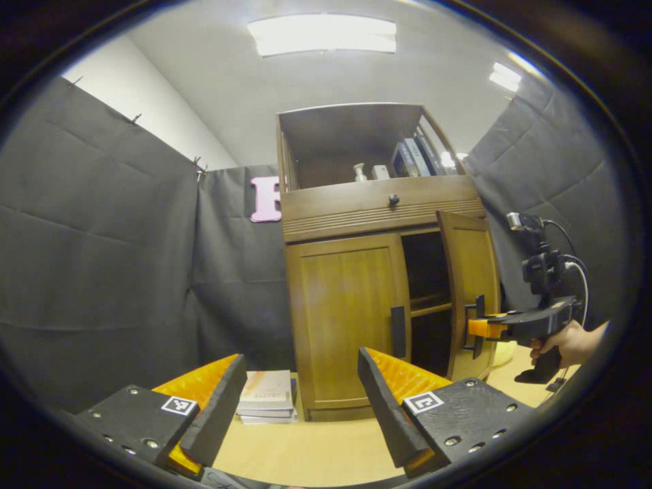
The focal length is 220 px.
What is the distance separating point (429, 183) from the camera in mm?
587

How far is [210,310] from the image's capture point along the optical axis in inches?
39.21

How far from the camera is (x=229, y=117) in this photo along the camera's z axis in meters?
1.990

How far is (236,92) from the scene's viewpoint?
1.642 metres

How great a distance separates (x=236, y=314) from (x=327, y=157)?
1.063m

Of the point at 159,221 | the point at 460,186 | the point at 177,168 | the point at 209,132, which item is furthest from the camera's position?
the point at 209,132

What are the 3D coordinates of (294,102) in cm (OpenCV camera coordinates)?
(-29.0, -182.5, 194.4)

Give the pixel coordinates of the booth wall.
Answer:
(89, 272)

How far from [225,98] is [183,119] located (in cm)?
57.0

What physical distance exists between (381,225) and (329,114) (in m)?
0.634

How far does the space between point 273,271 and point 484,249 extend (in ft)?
3.240

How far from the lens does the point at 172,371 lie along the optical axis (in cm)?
61.4

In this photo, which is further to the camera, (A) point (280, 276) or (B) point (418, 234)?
(A) point (280, 276)

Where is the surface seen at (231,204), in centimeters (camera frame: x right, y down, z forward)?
(-58.6, -28.7, 124.4)

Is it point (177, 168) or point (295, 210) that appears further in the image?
point (177, 168)

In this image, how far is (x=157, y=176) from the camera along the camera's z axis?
2.852ft

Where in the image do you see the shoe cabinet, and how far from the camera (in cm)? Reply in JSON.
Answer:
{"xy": [340, 210], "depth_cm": 58.0}

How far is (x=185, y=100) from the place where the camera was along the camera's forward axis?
1.498 metres

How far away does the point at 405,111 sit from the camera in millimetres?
747
